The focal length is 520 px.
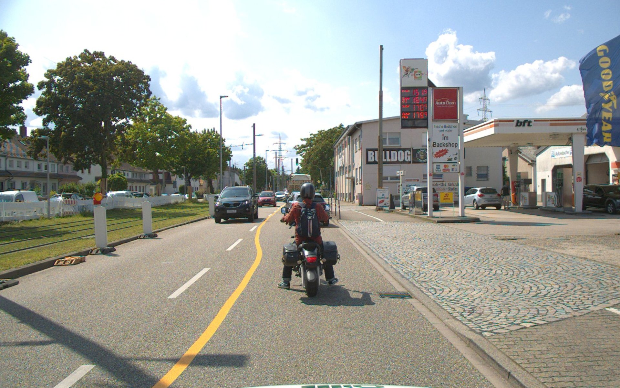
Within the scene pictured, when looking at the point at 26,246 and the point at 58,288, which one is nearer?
the point at 58,288

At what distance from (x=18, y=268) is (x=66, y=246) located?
496cm

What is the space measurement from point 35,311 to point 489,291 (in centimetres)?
638

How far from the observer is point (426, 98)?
2527 centimetres

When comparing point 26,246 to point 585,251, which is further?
point 26,246

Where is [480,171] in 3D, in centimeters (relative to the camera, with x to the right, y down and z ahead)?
(1895, -206, 5985)

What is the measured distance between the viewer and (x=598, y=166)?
42395 millimetres

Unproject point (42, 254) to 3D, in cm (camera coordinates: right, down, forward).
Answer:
(-682, 152, 1302)

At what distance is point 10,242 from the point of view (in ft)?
56.4

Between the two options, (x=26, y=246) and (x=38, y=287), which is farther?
(x=26, y=246)

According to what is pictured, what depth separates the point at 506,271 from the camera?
9256 millimetres

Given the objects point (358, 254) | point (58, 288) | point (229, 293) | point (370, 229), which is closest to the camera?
point (229, 293)

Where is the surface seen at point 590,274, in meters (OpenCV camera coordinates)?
(4.57, 1.33, 8.65)

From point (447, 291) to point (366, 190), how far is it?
41.6 meters

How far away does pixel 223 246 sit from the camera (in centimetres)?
1430

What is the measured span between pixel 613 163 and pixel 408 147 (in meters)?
17.5

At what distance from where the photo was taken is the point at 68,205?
33.4 metres

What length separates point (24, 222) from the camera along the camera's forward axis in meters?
27.1

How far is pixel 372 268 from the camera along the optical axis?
10.6 meters

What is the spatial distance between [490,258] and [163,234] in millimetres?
12214

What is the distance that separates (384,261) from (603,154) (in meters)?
35.2

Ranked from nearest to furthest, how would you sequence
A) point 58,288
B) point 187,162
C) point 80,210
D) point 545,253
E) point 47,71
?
point 58,288 < point 545,253 < point 80,210 < point 47,71 < point 187,162

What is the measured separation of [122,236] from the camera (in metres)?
17.4
